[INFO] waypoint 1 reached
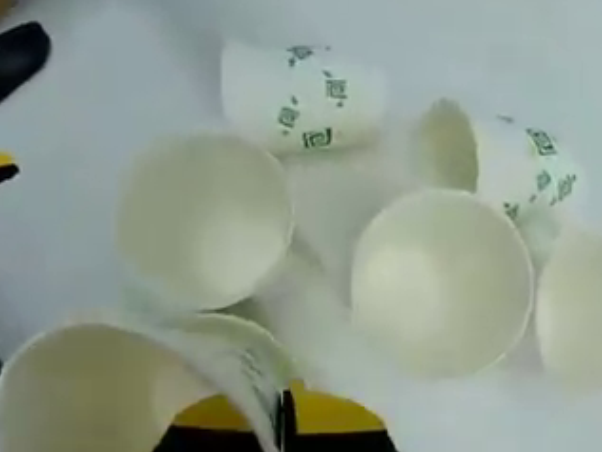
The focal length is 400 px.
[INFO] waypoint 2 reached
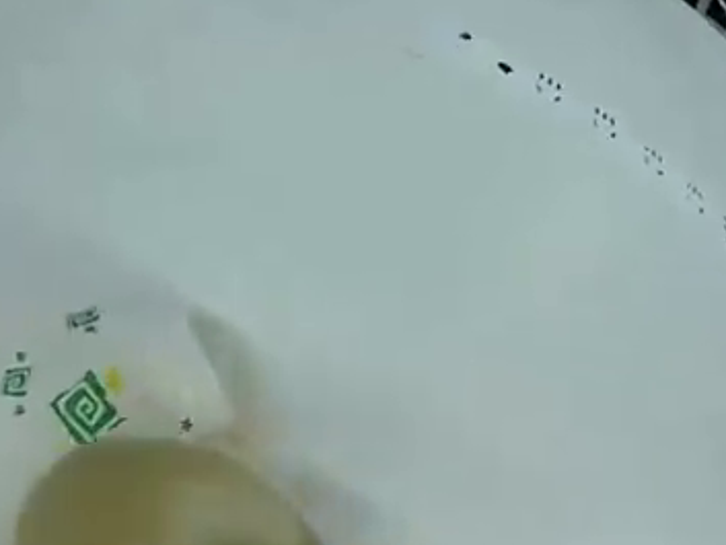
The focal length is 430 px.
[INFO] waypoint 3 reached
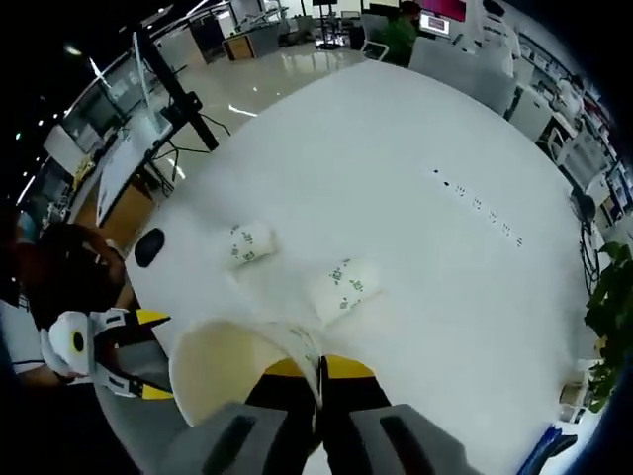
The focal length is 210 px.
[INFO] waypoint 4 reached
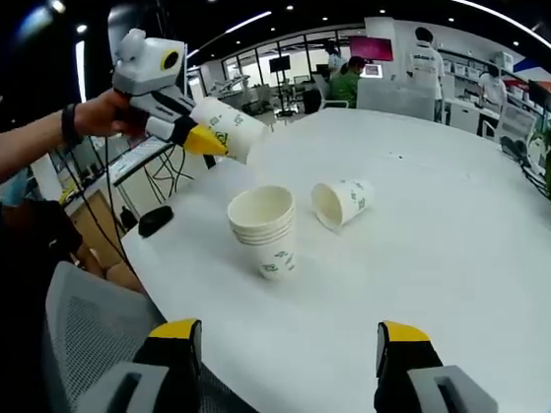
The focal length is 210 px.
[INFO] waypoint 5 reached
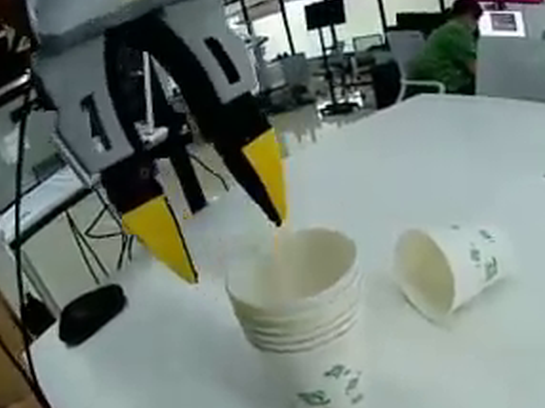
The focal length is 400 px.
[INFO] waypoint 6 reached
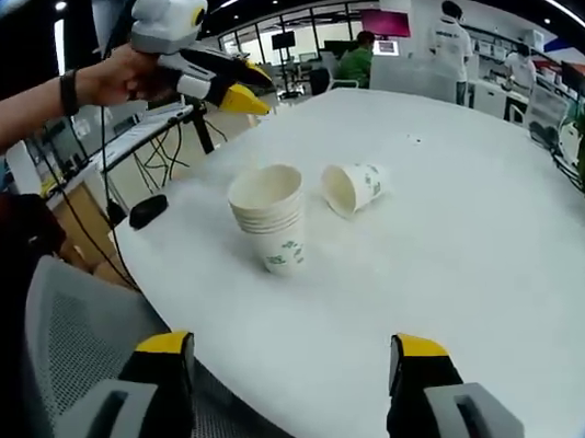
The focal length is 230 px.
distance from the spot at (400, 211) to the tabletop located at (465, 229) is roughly eleven centimetres
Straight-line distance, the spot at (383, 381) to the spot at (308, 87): four hundred thirty-five centimetres.
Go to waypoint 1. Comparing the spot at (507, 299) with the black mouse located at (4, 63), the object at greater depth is the black mouse located at (4, 63).
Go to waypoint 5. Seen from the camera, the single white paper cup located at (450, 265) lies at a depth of twenty-seven centimetres.
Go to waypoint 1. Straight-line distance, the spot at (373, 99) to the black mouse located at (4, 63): thirty centimetres.
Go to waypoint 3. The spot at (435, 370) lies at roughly twenty-three centimetres from the camera.
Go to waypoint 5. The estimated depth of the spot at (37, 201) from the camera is fifty-seven centimetres.
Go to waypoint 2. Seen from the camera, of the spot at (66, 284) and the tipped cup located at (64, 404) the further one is the spot at (66, 284).
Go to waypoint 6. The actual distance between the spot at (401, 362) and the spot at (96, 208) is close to one hundred ninety-seven centimetres.
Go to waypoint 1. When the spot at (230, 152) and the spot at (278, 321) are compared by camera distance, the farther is the spot at (278, 321).
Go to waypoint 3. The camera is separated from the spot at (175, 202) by forty centimetres.
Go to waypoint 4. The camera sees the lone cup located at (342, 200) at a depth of twenty-nine centimetres.
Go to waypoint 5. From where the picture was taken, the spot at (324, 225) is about forty-nine centimetres away.
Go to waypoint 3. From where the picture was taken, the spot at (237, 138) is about forty-five centimetres away.
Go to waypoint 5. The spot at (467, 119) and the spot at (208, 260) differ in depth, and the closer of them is the spot at (208, 260).
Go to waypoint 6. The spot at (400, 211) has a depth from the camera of thirty-two centimetres.
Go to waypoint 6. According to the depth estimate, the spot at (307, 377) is eighteen centimetres from the camera.
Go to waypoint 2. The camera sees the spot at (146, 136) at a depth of twenty centimetres.
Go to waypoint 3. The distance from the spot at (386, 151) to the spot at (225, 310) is forty-two centimetres.
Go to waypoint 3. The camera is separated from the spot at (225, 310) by thirty centimetres.
